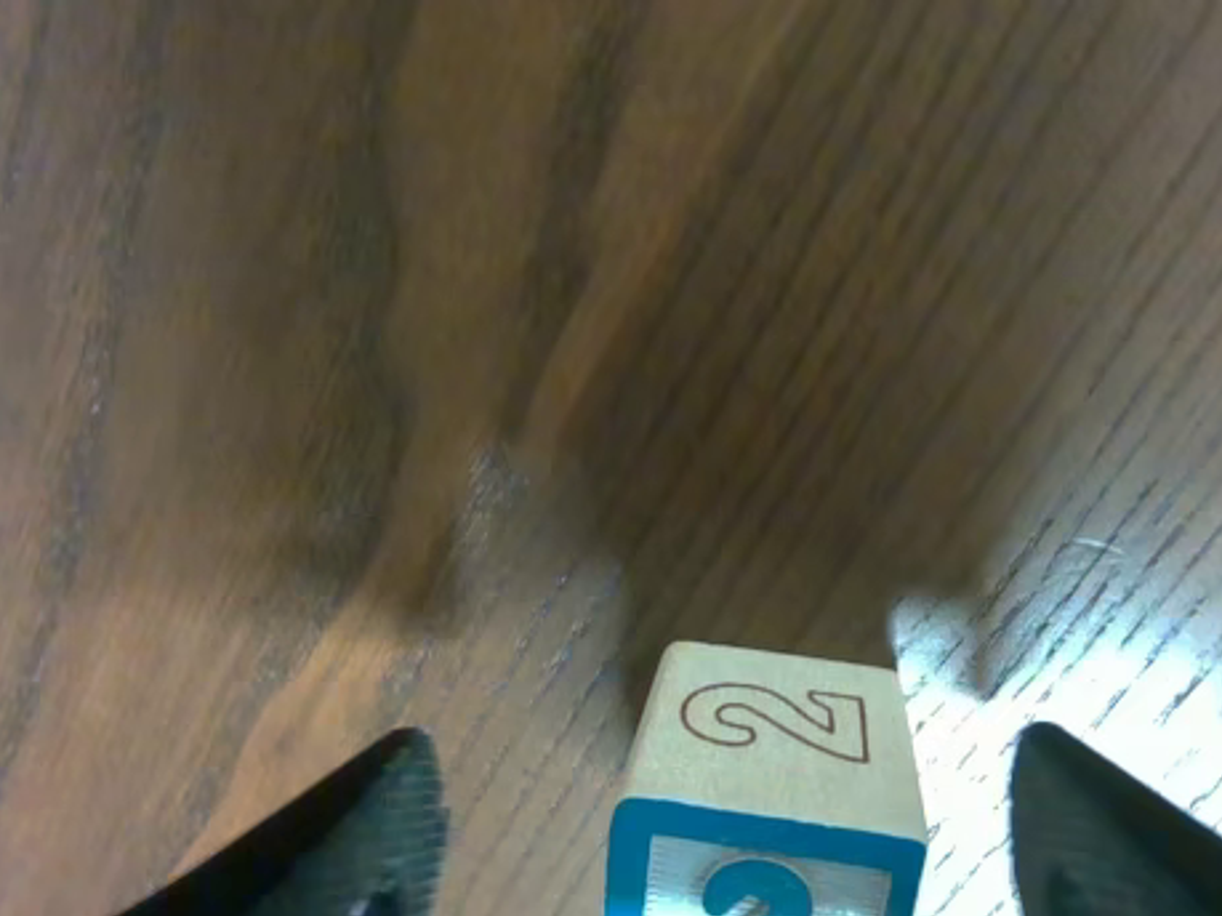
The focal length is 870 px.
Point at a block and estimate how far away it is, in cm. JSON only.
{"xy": [765, 826], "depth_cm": 8.1}
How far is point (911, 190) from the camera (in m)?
0.09
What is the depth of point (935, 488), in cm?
10.1
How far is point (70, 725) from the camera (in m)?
0.13
